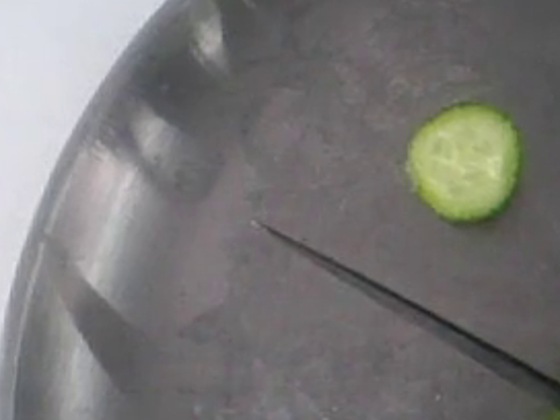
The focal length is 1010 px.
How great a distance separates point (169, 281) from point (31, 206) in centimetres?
3.3

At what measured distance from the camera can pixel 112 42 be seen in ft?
0.752

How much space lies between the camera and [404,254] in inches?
8.21

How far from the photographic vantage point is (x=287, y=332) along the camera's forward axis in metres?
0.206

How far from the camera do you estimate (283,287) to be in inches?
8.24

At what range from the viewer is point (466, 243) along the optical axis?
208mm

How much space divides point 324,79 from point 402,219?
35 millimetres

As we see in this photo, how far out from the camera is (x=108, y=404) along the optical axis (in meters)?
0.205

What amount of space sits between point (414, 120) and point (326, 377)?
0.190 ft

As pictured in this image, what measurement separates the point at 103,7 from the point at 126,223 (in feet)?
0.168

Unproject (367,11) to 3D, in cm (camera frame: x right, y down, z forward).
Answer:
(1.9, -4.3, 22.1)

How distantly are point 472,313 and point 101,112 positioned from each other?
88mm

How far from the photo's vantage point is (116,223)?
214 mm

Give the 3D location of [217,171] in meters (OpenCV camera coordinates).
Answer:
(-0.013, -0.008, 0.216)

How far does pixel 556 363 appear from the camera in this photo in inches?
7.85

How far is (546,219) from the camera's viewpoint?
0.208 m

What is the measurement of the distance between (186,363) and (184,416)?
1.1 centimetres

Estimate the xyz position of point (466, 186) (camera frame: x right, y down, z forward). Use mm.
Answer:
(38, -5, 206)
